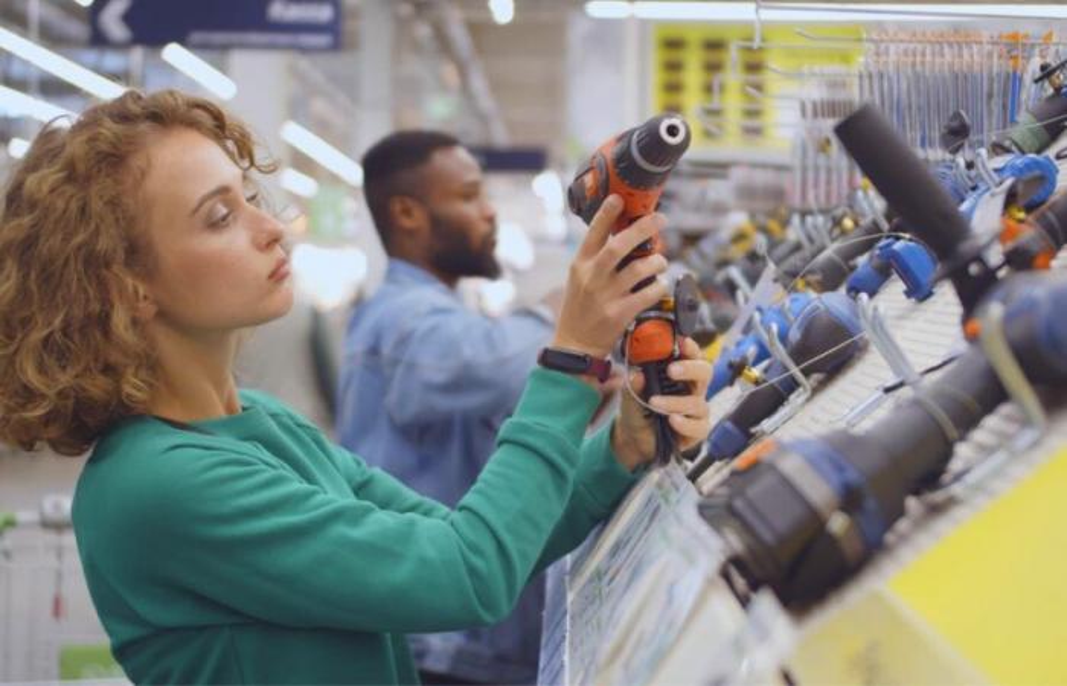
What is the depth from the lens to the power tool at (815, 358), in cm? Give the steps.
Edges: (851, 298), (694, 481)
True size across the view ≈ 27.3 cm
Apparent size = √((851 - 694)² + (481 - 298)²) = 241 px
Focal length ≈ 1110 px
Depth = focal length × true size / apparent size = 1110 × 27.3 / 241 = 125.7 cm
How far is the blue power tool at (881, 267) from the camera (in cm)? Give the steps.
Edges: (848, 278), (936, 278)
True size across the view ≈ 9.1 cm
Apparent size = 936 - 848 = 88 px
Depth = focal length × true size / apparent size = 1110 × 9.1 / 88 = 114.8 cm
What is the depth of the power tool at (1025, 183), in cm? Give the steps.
Edges: (963, 198), (1057, 186)
True size across the view ≈ 9.3 cm
Apparent size = √((1057 - 963)² + (198 - 186)²) = 95 px
Depth = focal length × true size / apparent size = 1110 × 9.3 / 95 = 108.7 cm
